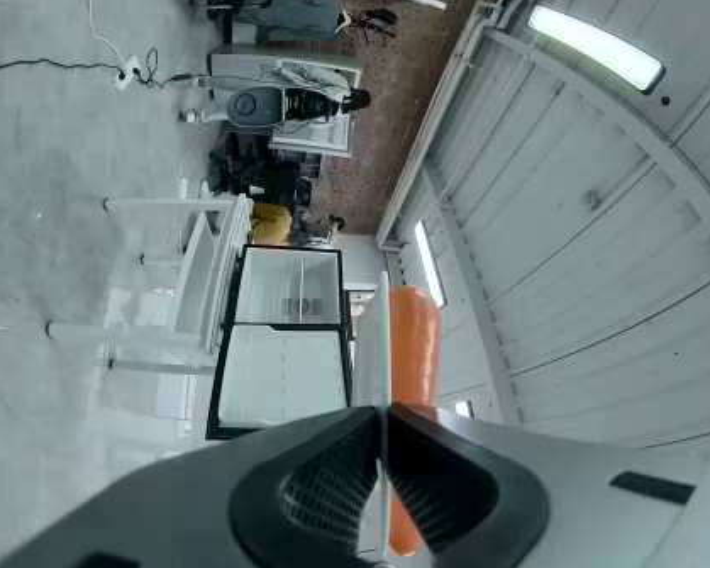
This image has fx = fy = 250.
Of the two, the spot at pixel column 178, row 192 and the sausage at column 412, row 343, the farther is the spot at pixel column 178, row 192.
